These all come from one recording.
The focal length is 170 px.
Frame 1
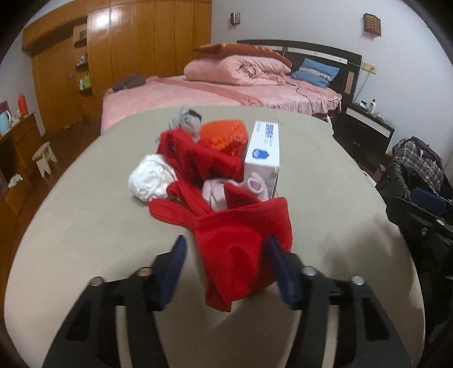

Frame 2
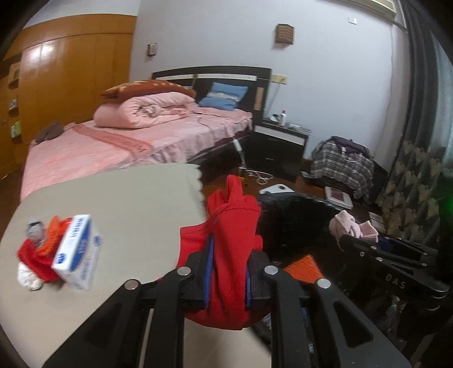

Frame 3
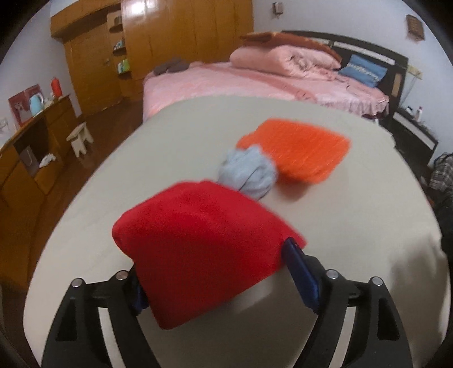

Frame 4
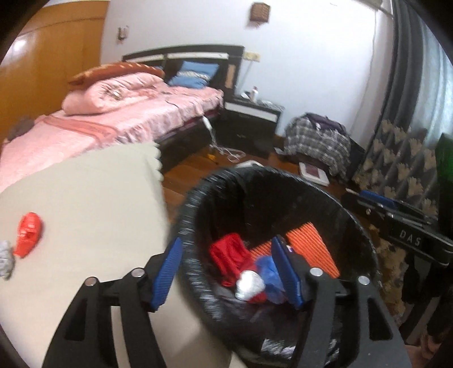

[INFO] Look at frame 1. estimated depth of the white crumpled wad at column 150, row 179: 15 cm
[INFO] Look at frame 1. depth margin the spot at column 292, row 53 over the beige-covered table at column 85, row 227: 133 cm
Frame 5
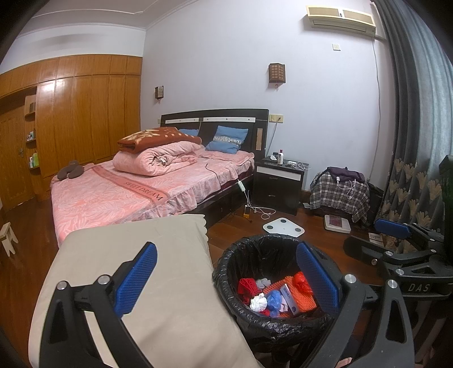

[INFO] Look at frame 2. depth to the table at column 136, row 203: 32 cm
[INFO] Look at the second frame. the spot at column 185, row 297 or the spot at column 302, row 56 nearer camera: the spot at column 185, row 297
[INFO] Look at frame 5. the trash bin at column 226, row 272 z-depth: 38 cm
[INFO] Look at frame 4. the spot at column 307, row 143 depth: 137 cm
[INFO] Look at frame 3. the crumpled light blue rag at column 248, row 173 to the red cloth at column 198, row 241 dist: 7 cm
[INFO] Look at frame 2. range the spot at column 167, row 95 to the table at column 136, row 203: 111 cm
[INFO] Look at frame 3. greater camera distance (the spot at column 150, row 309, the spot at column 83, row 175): the spot at column 83, row 175
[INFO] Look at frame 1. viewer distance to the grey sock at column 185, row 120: 18 cm
